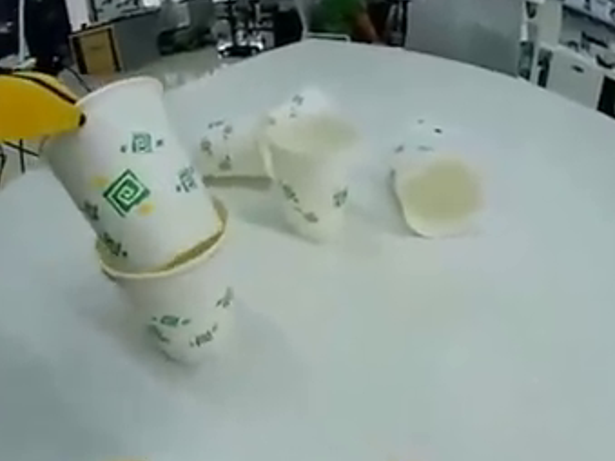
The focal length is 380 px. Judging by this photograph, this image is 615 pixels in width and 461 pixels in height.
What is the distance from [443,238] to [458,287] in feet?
0.193

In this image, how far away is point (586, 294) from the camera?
0.877ft

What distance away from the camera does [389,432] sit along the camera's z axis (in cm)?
18.5

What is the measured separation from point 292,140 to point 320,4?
2.100 m

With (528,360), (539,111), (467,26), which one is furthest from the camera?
(467,26)

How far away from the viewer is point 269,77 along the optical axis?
73.1 centimetres

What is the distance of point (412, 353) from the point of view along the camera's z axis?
228 millimetres

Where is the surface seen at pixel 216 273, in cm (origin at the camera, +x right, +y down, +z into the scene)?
(-4.8, 2.3, 19.8)

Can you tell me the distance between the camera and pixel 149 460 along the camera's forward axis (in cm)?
16.6

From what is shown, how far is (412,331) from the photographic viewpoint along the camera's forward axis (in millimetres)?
241

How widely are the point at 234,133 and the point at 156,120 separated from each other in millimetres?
188

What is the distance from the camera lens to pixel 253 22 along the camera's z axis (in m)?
4.073

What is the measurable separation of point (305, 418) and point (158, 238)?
12.6cm

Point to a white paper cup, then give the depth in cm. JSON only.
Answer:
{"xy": [135, 184], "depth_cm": 16.4}

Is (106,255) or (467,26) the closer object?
(106,255)

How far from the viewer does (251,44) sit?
13.117 feet

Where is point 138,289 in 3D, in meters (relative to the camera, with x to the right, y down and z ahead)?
(-0.085, 0.029, 0.178)

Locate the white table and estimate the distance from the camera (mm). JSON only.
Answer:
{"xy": [552, 365], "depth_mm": 215}

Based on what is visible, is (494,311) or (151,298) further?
(494,311)

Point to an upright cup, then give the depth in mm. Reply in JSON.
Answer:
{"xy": [307, 175], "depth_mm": 273}
